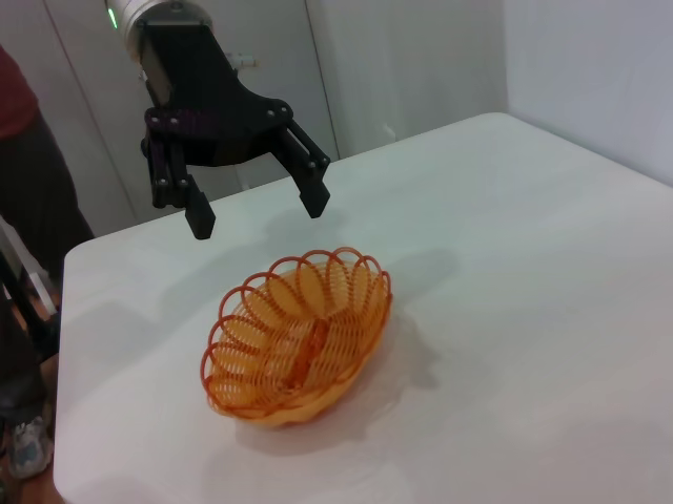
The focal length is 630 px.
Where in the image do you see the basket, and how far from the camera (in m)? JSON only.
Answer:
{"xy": [301, 335], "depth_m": 0.516}

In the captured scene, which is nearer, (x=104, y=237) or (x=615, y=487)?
(x=615, y=487)

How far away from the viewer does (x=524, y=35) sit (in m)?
0.802

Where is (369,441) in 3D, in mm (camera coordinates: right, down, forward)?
(17, 125, 426)

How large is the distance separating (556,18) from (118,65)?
1364mm

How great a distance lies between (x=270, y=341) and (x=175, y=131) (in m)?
0.197

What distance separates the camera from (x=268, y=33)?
1.784 metres

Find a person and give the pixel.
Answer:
(32, 210)

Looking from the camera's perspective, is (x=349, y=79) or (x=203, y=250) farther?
(x=349, y=79)

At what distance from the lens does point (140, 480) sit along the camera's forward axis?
0.428m

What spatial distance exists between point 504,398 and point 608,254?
19.8cm

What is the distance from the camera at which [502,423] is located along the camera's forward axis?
1.380ft

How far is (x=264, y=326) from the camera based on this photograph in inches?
20.71

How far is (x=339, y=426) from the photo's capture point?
1.448 feet

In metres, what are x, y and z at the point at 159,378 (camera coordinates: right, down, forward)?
(-0.148, 0.100, 0.515)

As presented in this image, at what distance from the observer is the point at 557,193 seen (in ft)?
2.181

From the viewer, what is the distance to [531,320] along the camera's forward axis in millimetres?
502

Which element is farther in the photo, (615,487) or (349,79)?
(349,79)

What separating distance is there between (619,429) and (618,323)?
0.107m
